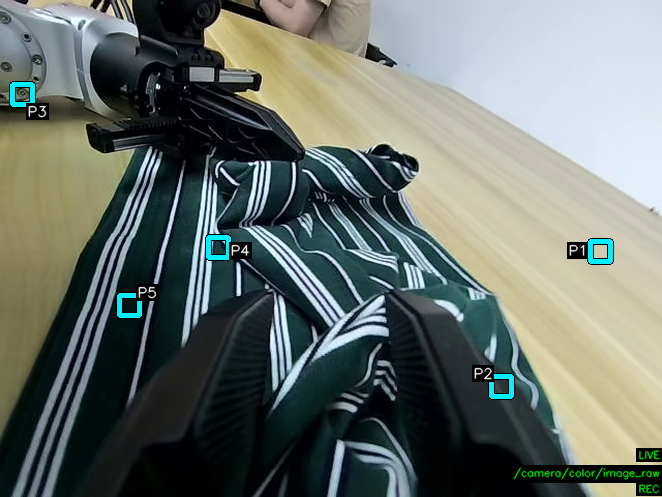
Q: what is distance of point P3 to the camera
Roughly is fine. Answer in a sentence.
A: The depth is 20 centimetres.
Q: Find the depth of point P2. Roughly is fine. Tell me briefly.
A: Looks like 6 centimetres.
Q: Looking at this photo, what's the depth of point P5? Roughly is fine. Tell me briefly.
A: Looks like 13 centimetres.
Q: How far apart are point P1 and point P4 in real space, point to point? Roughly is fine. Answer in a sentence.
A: They're about 45 centimetres apart.
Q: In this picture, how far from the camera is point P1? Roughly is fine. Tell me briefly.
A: Looks like 39 centimetres.
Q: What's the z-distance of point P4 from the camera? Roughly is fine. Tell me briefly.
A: Around 17 centimetres.
